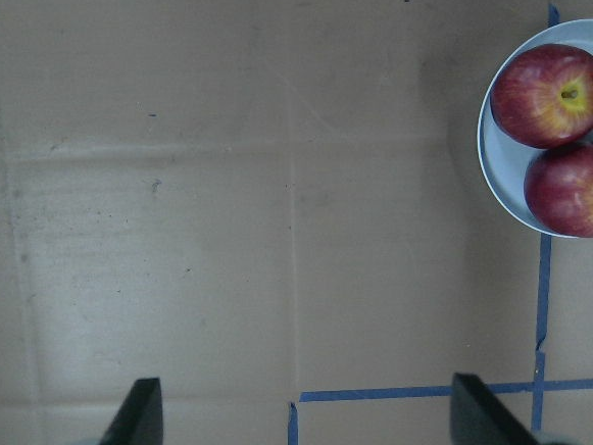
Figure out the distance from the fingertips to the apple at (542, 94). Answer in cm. ~30.3cm
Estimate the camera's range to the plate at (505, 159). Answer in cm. ~41.1cm
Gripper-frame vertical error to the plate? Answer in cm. 8.4cm up
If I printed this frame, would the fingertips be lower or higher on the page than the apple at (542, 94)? lower
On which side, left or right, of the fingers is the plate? right
